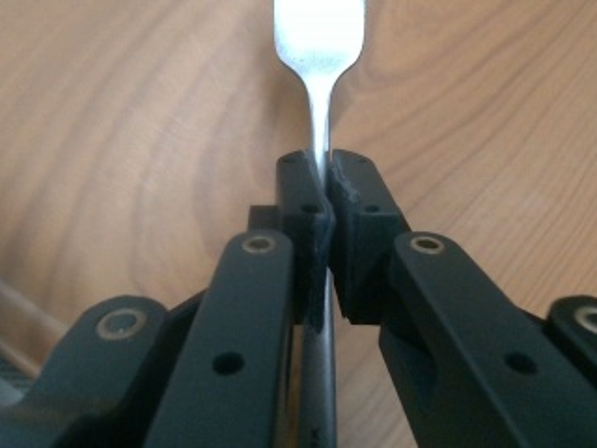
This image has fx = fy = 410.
(1) Is pixel (x=245, y=320) set back farther from the camera than the fork at (x=321, y=56)?
[a] No [b] Yes
Solution: a
(2) please estimate depth for pixel (x=178, y=314)
[a] 3 in [b] 6 in
Solution: a
(3) Work out how far pixel (x=187, y=344) is from the camera's viewpoint. [inches] No need to be exact.
Solution: 2 in
(4) depth check: pixel (x=596, y=79) vs pixel (x=99, y=167), which is farther
[a] pixel (x=99, y=167) [b] pixel (x=596, y=79)
Solution: b
(5) For this photo, is pixel (x=310, y=348) or pixel (x=577, y=228) closer to the camera?
[a] pixel (x=577, y=228) [b] pixel (x=310, y=348)
Solution: b
(6) Between pixel (x=187, y=344) and the fork at (x=321, y=56), what's the distance?
[a] 12 in [b] 6 in [c] 3 in
Solution: c
